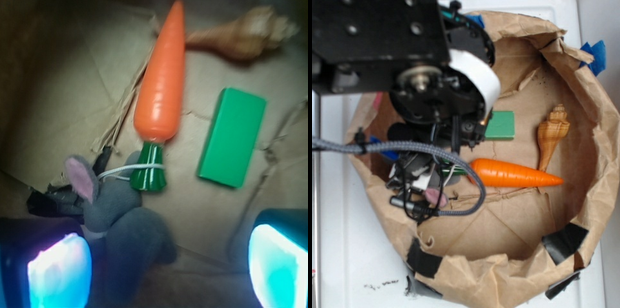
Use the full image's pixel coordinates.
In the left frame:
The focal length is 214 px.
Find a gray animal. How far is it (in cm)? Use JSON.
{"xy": [121, 221], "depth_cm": 12.0}
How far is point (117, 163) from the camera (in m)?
0.155
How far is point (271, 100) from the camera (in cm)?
15.2
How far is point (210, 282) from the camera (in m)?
0.149
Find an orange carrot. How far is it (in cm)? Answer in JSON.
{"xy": [162, 78], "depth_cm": 13.3}
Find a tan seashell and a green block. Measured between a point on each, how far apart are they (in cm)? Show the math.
Tan seashell: at (241, 36), depth ≈ 13.5 cm
Green block: at (232, 136), depth ≈ 13.8 cm
Difference in the image plane ≈ 6.6 cm
Depth difference = 13.8 - 13.5 = 0.3 cm
Straight-line distance = sqrt(difference in the image plane^2 + depth difference^2) = sqrt(6.6^2 + 0.3^2) = 6.6 cm
